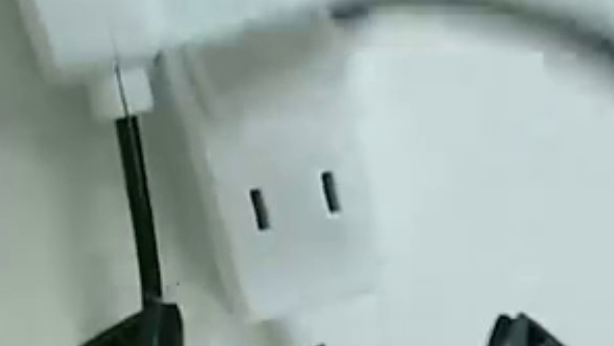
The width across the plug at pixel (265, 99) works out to 0.030 m.
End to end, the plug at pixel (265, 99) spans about 0.052 m.
